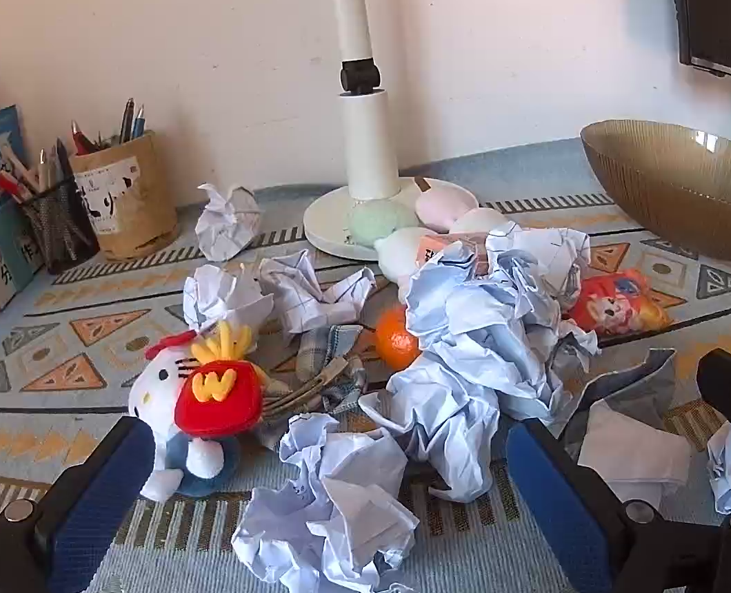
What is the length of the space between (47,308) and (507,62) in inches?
21.37

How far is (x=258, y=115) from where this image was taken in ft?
1.350

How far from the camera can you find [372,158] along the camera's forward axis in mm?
368

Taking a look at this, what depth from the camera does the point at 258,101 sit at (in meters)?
0.403

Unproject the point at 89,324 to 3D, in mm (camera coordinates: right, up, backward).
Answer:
(-227, -23, -296)

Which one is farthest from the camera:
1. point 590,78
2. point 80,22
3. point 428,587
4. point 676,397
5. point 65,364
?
point 590,78

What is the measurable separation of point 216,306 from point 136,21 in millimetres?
364

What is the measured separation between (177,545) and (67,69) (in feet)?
1.623

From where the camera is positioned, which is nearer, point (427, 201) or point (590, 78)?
point (427, 201)

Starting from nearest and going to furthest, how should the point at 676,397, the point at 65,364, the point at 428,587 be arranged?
the point at 428,587 → the point at 676,397 → the point at 65,364

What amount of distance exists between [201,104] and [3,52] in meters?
0.294

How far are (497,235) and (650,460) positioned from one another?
0.420 ft

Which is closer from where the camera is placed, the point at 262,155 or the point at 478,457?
the point at 478,457

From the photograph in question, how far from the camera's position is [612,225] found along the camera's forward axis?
34.0cm

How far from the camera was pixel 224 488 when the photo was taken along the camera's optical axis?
0.556 feet

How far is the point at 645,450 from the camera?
0.110 meters

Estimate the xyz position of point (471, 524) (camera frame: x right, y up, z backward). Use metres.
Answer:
(0.043, -0.089, -0.146)

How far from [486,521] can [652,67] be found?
0.556m

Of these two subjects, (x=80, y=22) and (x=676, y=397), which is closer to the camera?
(x=676, y=397)

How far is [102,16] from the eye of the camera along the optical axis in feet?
1.055

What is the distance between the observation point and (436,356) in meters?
0.156

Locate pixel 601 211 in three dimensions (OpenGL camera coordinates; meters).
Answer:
(0.232, 0.082, -0.363)

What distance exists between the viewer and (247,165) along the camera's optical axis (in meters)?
0.440
